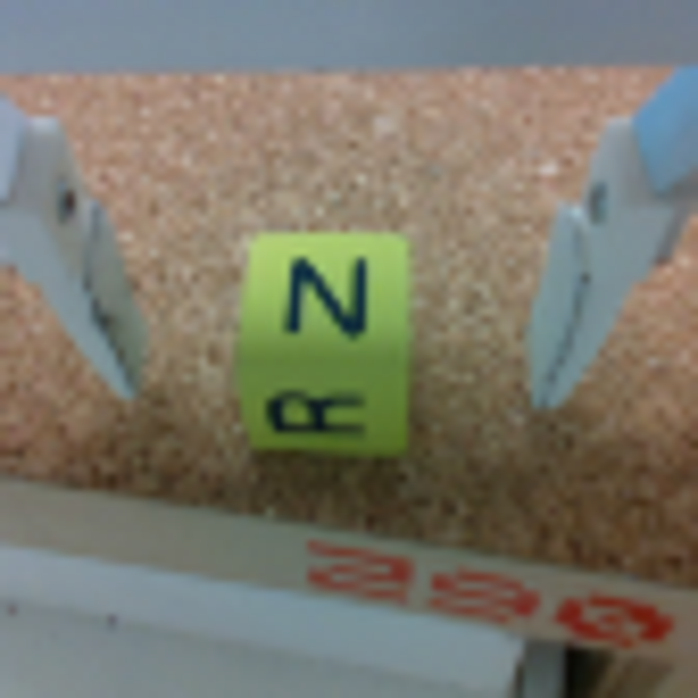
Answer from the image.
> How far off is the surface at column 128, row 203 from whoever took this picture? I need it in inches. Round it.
around 10 in
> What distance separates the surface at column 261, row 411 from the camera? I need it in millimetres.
around 181 mm
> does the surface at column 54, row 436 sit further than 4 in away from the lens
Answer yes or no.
yes
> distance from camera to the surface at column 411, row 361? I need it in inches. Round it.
around 8 in
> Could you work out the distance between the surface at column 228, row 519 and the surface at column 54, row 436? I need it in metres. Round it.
around 0.04 m
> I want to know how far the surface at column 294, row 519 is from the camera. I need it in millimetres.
around 186 mm
